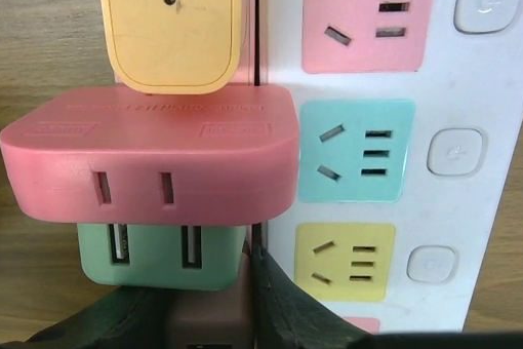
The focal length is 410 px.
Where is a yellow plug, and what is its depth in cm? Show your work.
Location: (171, 8)
Edges: (105, 25), (241, 25)
Apparent size = 241 - 105 = 136 px
Actual size ≈ 3.1 cm
Distance from the camera = focal length · actual size / apparent size = 410 · 3.1 / 136 = 9.3 cm
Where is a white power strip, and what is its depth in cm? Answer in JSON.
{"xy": [432, 131], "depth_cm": 14.1}
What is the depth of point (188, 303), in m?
0.11
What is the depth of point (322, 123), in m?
0.14
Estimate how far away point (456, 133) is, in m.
0.14
